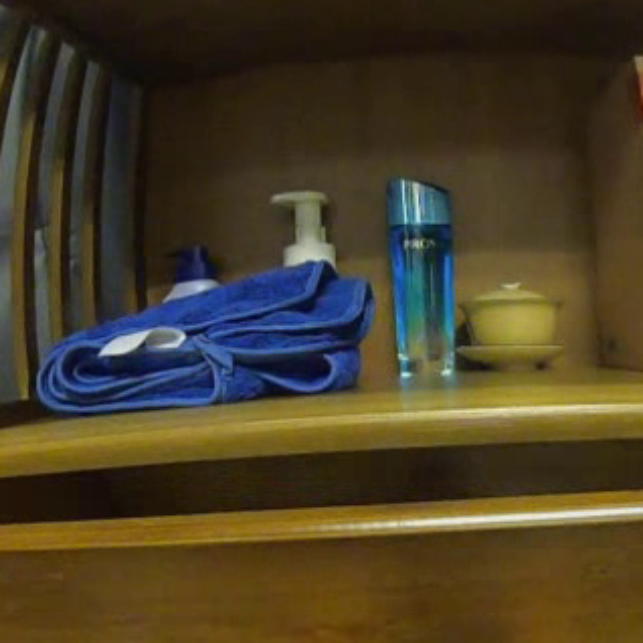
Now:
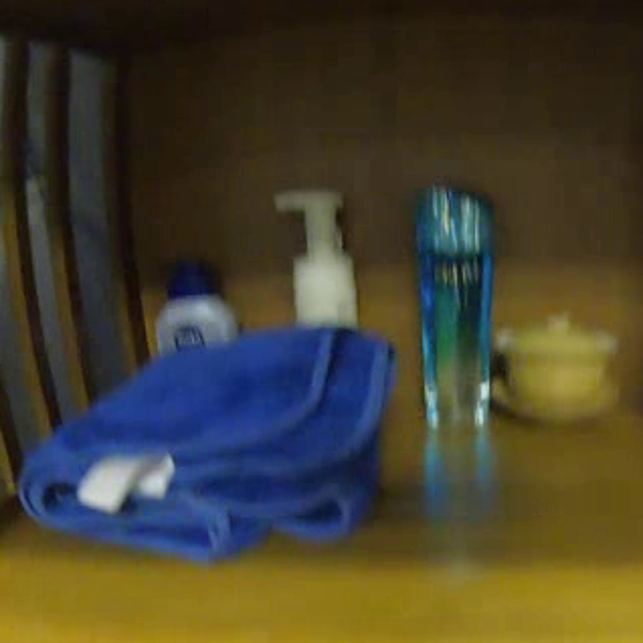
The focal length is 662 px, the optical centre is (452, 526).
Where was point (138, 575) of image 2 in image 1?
[141, 415]
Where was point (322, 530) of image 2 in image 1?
[311, 384]
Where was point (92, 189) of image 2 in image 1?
[117, 187]
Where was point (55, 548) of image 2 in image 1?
[65, 418]
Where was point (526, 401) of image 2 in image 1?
[488, 345]
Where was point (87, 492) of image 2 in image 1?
[108, 349]
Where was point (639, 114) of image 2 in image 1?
[565, 126]
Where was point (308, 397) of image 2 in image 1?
[303, 292]
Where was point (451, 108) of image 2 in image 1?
[413, 127]
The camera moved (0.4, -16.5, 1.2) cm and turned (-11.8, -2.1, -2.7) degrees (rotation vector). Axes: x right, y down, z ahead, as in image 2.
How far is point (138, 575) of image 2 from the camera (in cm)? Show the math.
In image 1: (141, 415)
Lens distortion: too large to triangulate
Estimated depth ≈ 29.0 cm
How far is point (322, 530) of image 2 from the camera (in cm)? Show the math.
In image 1: (311, 384)
Lens distortion: too large to triangulate
Estimated depth ≈ 31.6 cm
